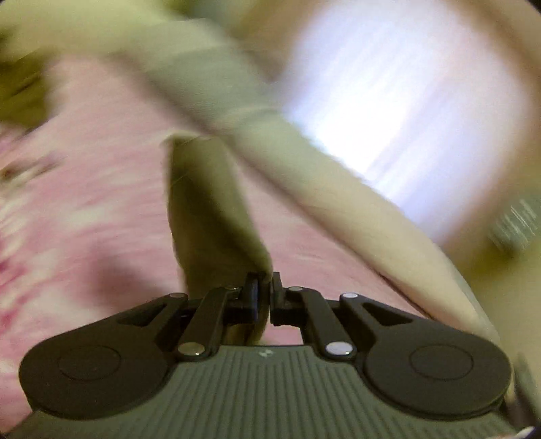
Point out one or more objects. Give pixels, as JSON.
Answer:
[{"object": "trousers", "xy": [210, 209]}]

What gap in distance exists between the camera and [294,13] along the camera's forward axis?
52.81 inches

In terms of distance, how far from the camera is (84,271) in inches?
7.14

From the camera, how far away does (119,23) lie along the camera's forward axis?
51.2 centimetres

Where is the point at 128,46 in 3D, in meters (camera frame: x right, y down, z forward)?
(-0.396, -0.485, 0.521)

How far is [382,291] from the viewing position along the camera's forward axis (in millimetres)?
594

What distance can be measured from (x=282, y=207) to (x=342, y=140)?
138.4 centimetres

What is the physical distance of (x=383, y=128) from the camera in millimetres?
1658

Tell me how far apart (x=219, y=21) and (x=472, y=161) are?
7.274 feet

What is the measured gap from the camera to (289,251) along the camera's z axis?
0.49 metres

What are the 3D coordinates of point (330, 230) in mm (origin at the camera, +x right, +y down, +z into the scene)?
(171, 42, 656)

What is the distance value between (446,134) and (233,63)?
5.426 ft

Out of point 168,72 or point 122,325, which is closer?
point 122,325

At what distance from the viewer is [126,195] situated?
29.3 centimetres

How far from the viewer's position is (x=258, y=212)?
0.52 meters

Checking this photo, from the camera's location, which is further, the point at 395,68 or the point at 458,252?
the point at 458,252

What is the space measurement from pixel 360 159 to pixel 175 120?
1549 millimetres

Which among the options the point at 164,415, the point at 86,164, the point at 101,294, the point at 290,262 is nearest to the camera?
the point at 164,415
